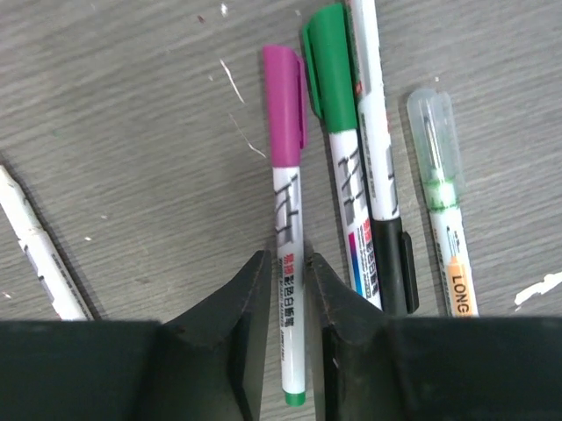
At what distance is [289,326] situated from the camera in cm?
14.6

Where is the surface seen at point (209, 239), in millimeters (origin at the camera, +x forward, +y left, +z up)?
(152, 28, -11)

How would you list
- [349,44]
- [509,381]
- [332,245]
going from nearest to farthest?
1. [509,381]
2. [349,44]
3. [332,245]

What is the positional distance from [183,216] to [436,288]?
106mm

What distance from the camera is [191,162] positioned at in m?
0.15

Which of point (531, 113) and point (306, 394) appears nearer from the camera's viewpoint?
point (531, 113)

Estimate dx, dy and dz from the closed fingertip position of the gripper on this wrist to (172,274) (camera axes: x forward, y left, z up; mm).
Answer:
(7, 46, -6)

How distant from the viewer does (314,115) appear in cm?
14.1

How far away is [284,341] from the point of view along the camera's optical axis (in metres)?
0.15

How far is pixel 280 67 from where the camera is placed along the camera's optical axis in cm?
12.8

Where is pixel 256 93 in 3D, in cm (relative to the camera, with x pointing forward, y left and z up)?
(14.1, 0.9, 4.3)

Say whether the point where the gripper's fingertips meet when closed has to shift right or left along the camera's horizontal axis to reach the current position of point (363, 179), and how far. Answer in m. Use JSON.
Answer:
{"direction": "right", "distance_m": 0.029}

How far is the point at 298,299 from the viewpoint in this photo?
5.67 inches

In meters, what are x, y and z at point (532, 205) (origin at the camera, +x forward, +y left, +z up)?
(0.144, -0.099, 0.002)

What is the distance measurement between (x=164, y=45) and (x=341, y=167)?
3.06 inches

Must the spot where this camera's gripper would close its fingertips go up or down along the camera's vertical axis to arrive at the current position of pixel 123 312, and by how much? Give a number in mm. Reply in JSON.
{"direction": "down", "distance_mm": 23}

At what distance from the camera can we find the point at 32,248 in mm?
148

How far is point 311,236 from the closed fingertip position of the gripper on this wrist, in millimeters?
14

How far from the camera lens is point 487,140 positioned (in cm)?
14.0

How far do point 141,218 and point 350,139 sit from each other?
8.6 cm

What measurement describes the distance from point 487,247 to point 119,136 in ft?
0.49

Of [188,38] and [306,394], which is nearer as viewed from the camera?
[188,38]

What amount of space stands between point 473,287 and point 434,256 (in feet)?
0.07

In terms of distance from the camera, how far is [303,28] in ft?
0.45

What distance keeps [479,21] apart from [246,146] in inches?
3.75

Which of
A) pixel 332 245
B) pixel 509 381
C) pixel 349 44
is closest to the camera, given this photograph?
pixel 509 381

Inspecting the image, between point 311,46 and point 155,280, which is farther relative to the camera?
point 155,280
